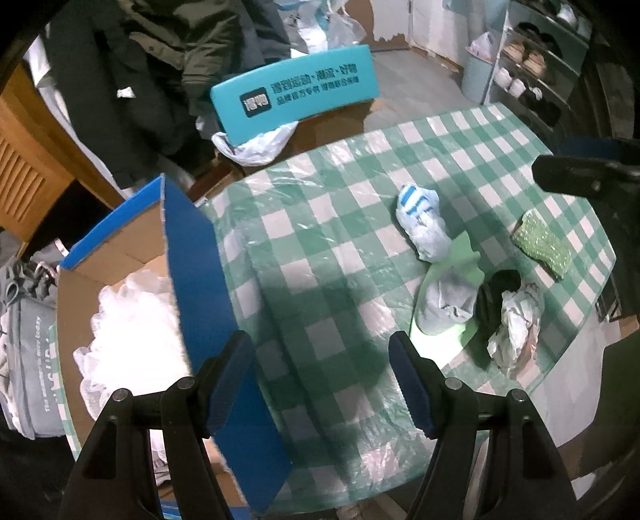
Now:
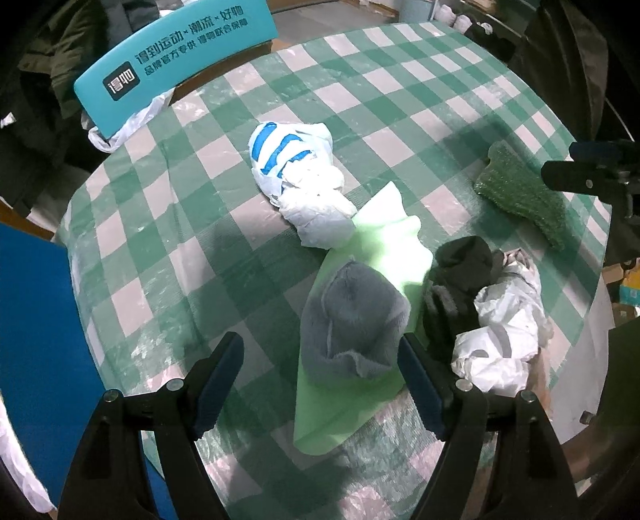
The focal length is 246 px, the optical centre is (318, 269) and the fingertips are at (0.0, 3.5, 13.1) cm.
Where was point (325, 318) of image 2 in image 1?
[439, 291]
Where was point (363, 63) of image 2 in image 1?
[450, 143]
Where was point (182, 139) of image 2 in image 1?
[336, 173]
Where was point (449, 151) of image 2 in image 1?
[498, 214]
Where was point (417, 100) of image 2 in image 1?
[482, 176]
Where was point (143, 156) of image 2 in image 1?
[305, 177]
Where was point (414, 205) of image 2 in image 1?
[476, 246]
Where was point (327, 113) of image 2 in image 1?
[430, 180]
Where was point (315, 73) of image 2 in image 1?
[421, 147]
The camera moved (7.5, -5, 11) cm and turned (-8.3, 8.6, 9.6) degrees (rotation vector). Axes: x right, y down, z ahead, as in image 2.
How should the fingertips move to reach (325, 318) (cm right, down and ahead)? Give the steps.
Match in image 1: (439, 291)
Lens distortion: small
Corrected for the turn = (439, 291) rotated by (8.3, -8.6, -9.6) degrees = (395, 239)
Disparity in y = 239 - 318 = -79 px
Pixels from centre = 239 - 269 = -30 px
Depth = (focal length * move down - pixels from centre * move ahead) / disparity = (246 * (-5) - (-30) * 11) / (-79) = (-1230 - (-330)) / (-79) = -900 / (-79) = 11.4 cm
Right of the camera = (x - centre x) * depth / focal length = (325 - 318) * 11.4 / 246 = 0.3 cm
Down from the camera = (y - centre y) * depth / focal length = (318 - 269) * 11.4 / 246 = 2.3 cm
Offset = (right, down, depth) - fingertips = (0.3, 2.3, 11.4) - (0.0, 3.5, 13.1) = (0.3, -1.2, -1.7) cm
Would the fingertips close on that exact spot? maybe
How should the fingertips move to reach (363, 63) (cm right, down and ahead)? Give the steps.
Match in image 1: (450, 143)
Lens distortion: too large to triangulate
Depth ~ 19.2 cm
Right of the camera ~ 4.8 cm
Down from the camera ~ -22.3 cm
Offset = (right, down, depth) - fingertips = (4.8, -22.3, 19.2) - (0.0, 3.5, 13.1) = (4.8, -25.8, 6.1) cm
Would the fingertips close on that exact spot? no
